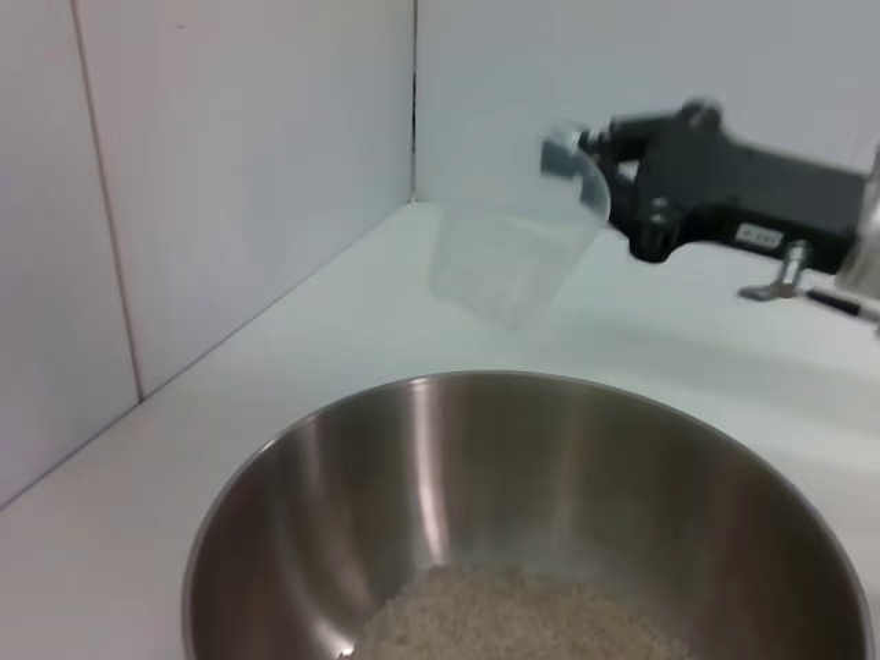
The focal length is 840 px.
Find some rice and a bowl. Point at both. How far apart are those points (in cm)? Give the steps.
Rice: at (459, 612), depth ≈ 37.2 cm
Bowl: at (536, 473), depth ≈ 39.6 cm
Difference across the image ≈ 6.8 cm
Depth difference = 39.6 - 37.2 = 2.4 cm
Straight-line distance = √(difference across the image² + depth difference²) = √(6.8² + 2.4²) = 7.2 cm
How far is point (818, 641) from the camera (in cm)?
29.2
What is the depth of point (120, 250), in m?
0.47
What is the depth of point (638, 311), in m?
0.63
